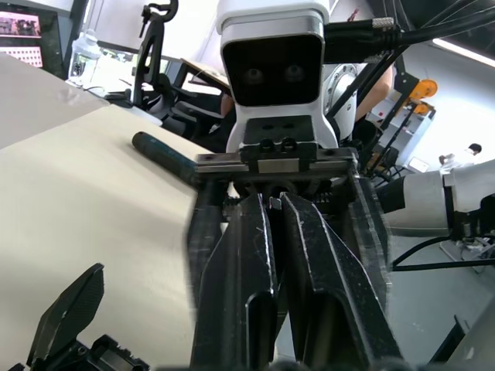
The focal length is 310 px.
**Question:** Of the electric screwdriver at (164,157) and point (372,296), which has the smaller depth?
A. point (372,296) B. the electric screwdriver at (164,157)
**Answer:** A

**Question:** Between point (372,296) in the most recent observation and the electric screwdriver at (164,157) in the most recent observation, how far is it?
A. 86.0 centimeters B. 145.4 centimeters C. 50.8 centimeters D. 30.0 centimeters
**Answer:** C

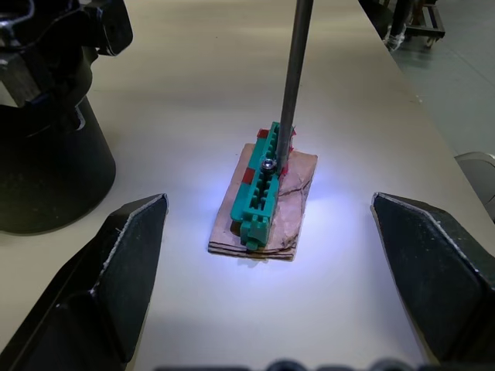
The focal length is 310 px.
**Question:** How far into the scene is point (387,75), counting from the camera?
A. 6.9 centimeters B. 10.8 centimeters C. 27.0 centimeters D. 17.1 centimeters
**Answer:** D

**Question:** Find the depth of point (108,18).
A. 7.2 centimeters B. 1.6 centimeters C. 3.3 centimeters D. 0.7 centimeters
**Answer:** A

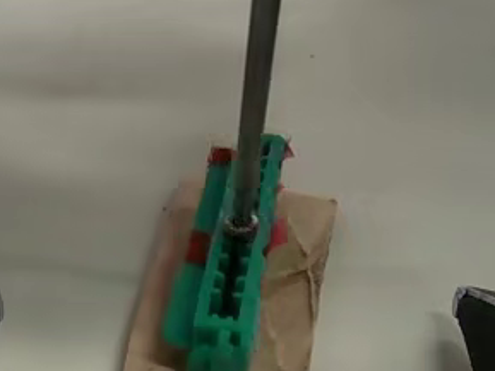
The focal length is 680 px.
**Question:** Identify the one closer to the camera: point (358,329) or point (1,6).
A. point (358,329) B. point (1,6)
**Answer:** A

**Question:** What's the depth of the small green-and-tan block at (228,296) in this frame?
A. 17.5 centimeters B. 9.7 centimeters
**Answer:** B

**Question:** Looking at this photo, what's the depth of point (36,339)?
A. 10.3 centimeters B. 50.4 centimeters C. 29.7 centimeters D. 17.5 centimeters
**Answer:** A

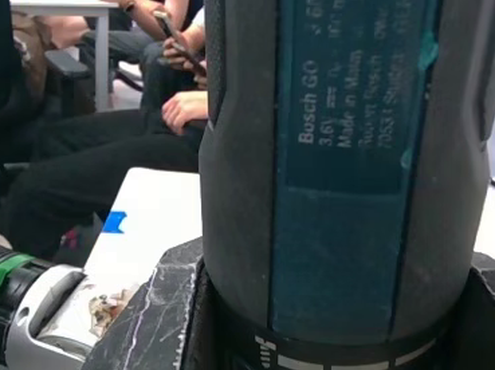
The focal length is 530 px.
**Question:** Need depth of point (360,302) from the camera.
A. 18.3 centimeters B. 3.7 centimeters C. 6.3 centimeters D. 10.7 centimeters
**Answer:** C

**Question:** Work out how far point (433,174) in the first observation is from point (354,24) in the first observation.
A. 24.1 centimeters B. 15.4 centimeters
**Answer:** A

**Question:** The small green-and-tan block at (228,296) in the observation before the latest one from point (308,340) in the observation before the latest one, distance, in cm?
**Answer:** 1.5 centimeters

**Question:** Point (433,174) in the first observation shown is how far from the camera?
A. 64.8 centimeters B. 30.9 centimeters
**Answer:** B

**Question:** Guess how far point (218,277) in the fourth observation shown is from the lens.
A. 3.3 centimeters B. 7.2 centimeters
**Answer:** B

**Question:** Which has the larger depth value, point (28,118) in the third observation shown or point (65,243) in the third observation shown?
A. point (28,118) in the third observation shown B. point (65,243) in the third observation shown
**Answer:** A

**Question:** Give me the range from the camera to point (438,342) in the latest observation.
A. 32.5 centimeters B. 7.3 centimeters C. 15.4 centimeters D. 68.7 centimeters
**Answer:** B

